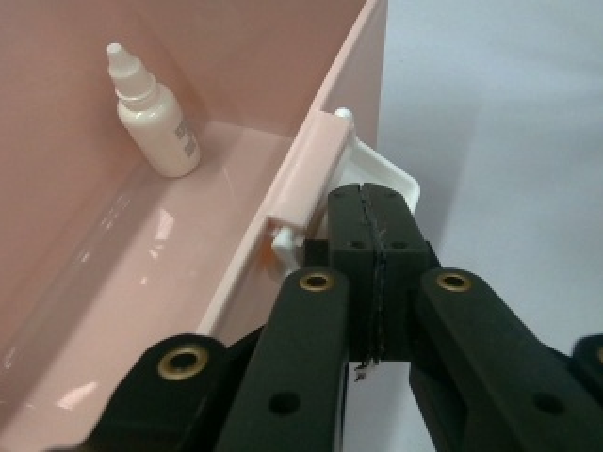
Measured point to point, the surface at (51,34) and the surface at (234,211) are 122 mm apart.
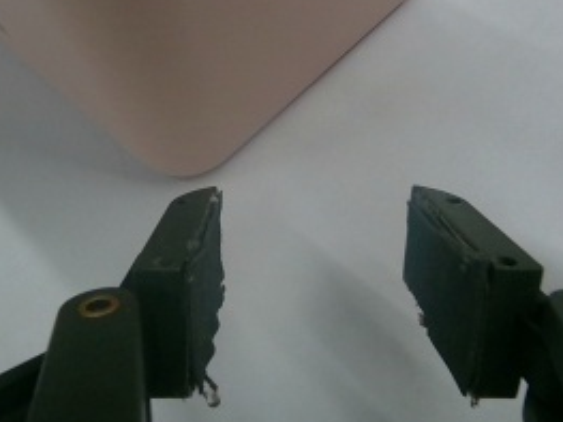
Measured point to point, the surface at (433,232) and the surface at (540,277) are 21 mm apart.
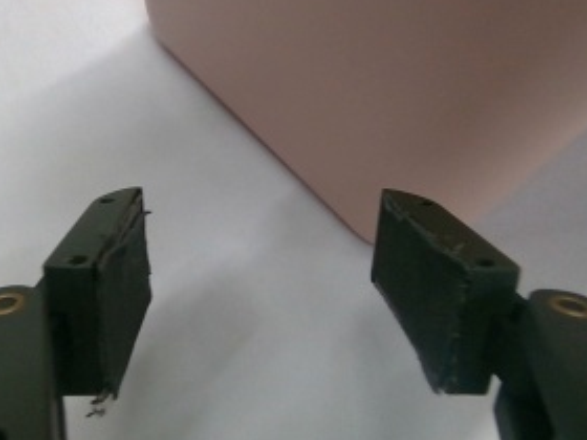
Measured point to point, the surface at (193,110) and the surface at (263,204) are 47 mm apart.
